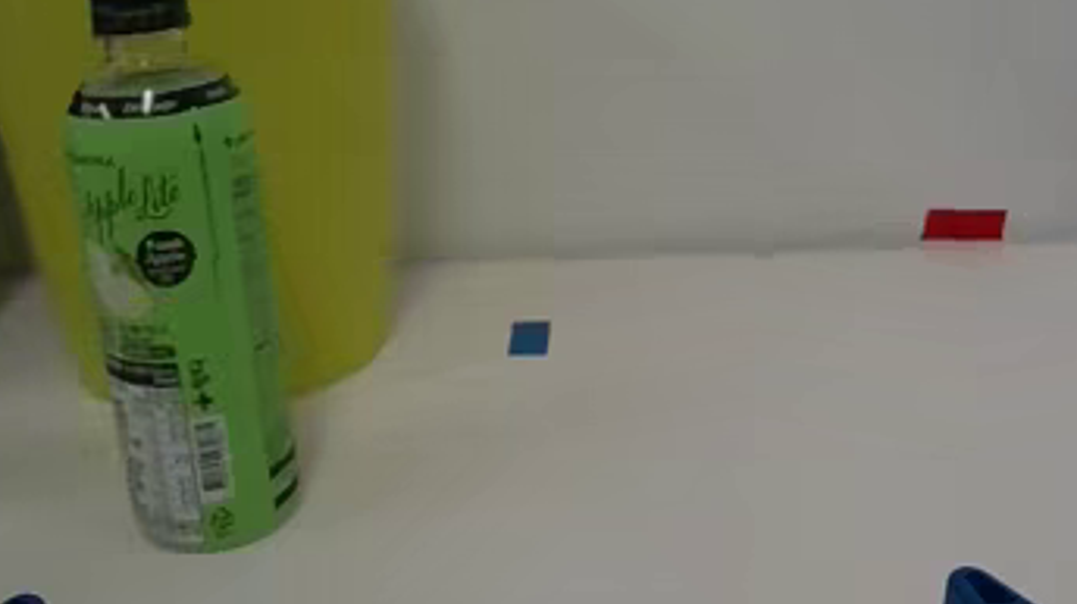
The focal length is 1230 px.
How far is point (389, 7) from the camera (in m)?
0.550
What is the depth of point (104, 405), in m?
0.557
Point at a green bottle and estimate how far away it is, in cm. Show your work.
Location: (161, 167)
Endpoints: (86, 269), (265, 239)
Apparent size = √((265 - 86)² + (269 - 239)²) = 181 px
Physical size ≈ 6.0 cm
Depth = focal length · physical size / apparent size = 1230 · 6.0 / 181 = 40.8 cm
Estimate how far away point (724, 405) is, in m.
0.530
